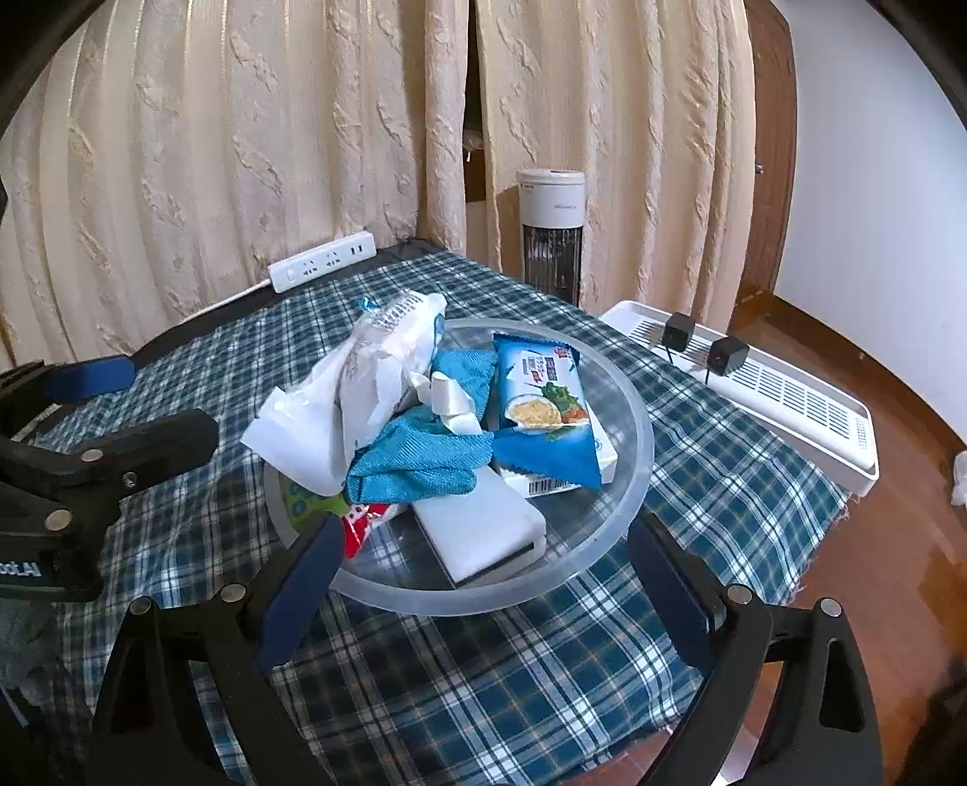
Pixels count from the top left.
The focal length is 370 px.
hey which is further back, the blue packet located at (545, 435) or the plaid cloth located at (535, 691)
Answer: The blue packet, by depth.
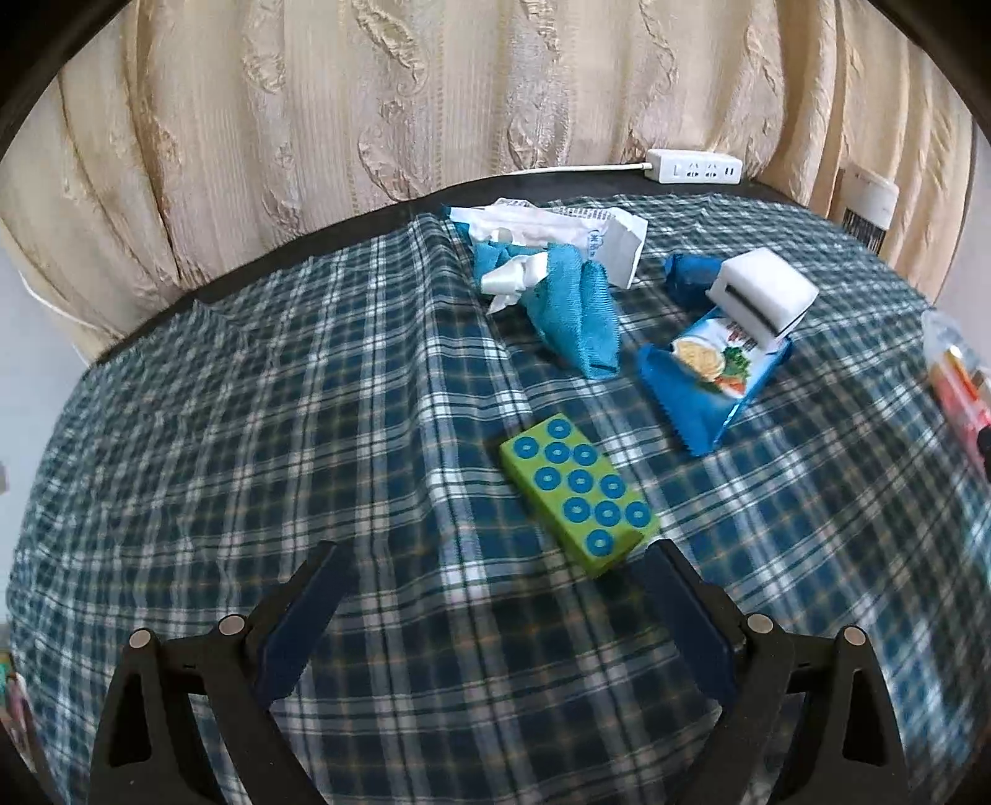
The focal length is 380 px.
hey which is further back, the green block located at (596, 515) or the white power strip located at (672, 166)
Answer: The white power strip, by depth.
